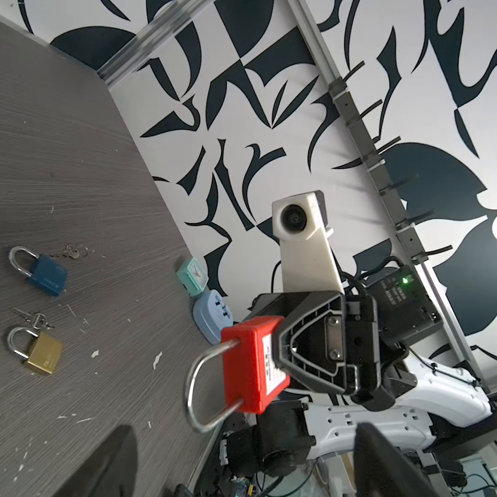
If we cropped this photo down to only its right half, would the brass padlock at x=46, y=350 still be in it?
no
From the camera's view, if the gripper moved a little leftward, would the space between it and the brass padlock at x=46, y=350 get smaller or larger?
smaller
